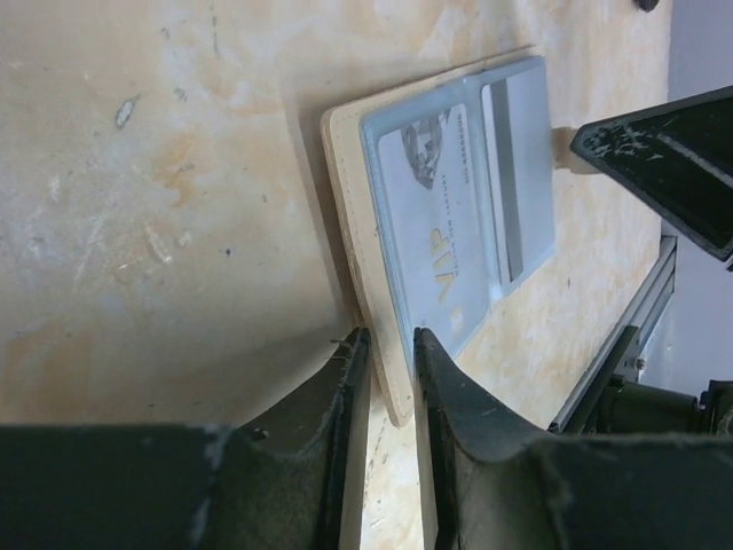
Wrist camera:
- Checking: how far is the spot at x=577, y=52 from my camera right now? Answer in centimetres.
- 27.5 centimetres.
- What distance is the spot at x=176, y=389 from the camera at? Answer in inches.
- That's 4.5 inches.
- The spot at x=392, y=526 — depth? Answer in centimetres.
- I'd say 18.7 centimetres.
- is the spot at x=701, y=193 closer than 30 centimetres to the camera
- Yes.
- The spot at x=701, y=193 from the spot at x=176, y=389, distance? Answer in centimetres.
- 19.3 centimetres
